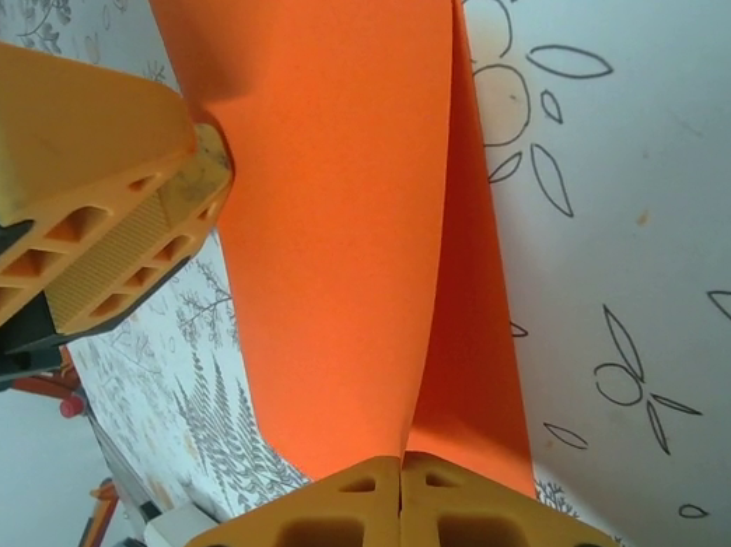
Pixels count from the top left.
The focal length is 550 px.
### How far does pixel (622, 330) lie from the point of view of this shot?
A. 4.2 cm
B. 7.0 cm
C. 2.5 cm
B.

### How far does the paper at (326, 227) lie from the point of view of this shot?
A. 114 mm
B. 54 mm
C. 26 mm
A.

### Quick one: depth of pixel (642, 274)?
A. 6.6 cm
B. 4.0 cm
A.

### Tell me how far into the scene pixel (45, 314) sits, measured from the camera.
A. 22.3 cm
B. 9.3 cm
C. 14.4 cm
C.

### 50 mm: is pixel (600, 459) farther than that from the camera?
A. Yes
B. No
A.

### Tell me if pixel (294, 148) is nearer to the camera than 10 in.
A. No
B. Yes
B.

